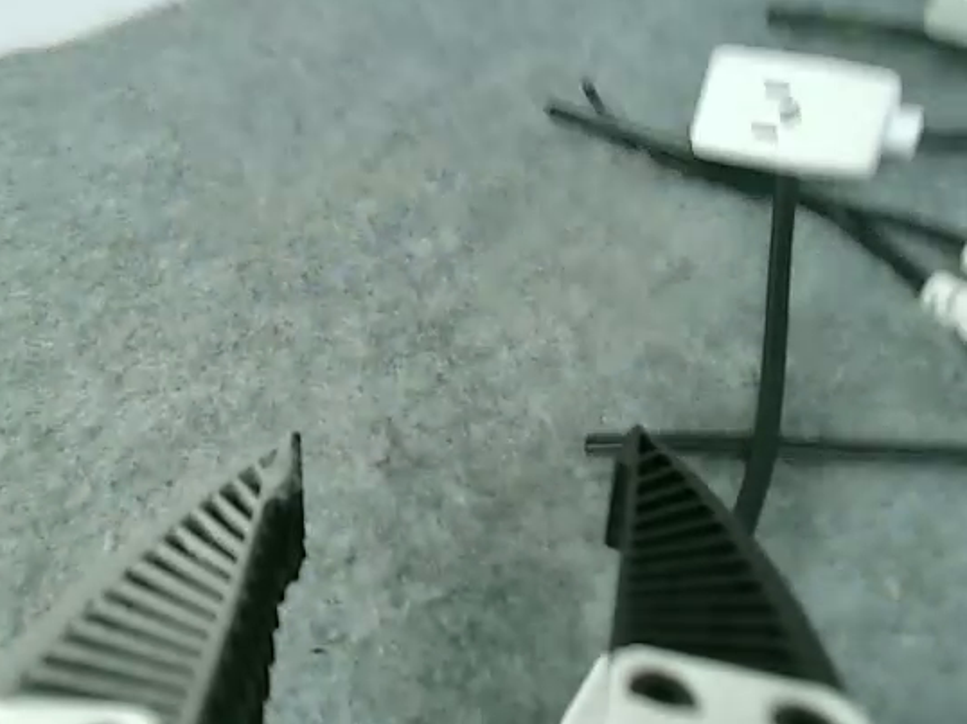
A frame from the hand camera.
<question>is the white outlet socket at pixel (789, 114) more than 0.06m across
Format: JSON</question>
<answer>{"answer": false}</answer>
<question>Left or right: which way does the white outlet socket travel to reach the plug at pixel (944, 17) in this shot? Format: JSON</question>
<answer>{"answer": "right"}</answer>
